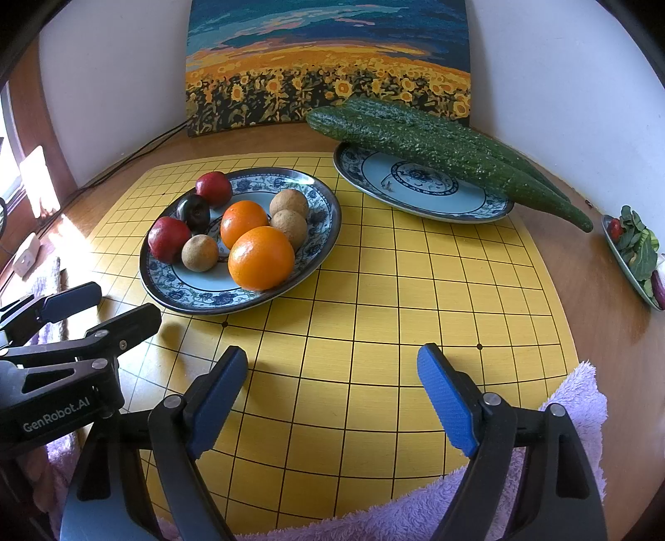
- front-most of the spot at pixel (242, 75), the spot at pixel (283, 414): the spot at pixel (283, 414)
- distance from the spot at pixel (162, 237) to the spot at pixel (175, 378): 85 millimetres
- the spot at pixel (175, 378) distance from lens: 110 millimetres
